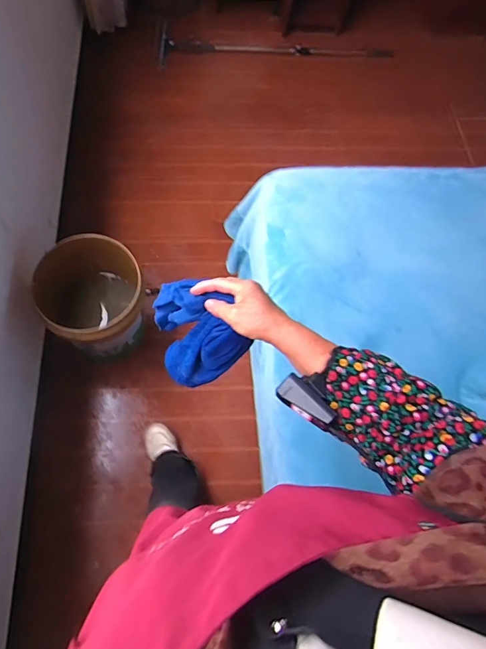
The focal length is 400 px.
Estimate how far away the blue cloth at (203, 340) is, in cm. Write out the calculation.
Edges: (198, 279), (198, 386)
Actual span ≈ 16.4 cm
Span in pixels = 386 - 279 = 107 px
Depth = focal length * actual span / span in pixels = 400 * 16.4 / 107 = 61.3 cm
